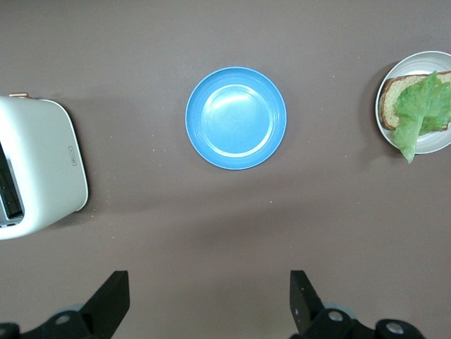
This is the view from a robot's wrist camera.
**Question:** Find the offset of the toaster located at (x=43, y=176) from the fingertip point, expressed in the gripper frame.
Options: left: 0.29 meters, up: 0.03 meters, forward: 0.27 meters | left: 0.29 meters, down: 0.03 meters, forward: 0.27 meters | right: 0.29 meters, down: 0.03 meters, forward: 0.27 meters | right: 0.29 meters, up: 0.03 meters, forward: 0.27 meters
**Answer:** left: 0.29 meters, up: 0.03 meters, forward: 0.27 meters

**Question:** Find the offset of the blue plate located at (x=235, y=121) from the fingertip point, expressed in the gripper frame.
Options: right: 0.03 meters, down: 0.13 meters, forward: 0.40 meters | left: 0.03 meters, down: 0.13 meters, forward: 0.40 meters | right: 0.03 meters, up: 0.13 meters, forward: 0.40 meters | left: 0.03 meters, up: 0.13 meters, forward: 0.40 meters
**Answer:** right: 0.03 meters, up: 0.13 meters, forward: 0.40 meters

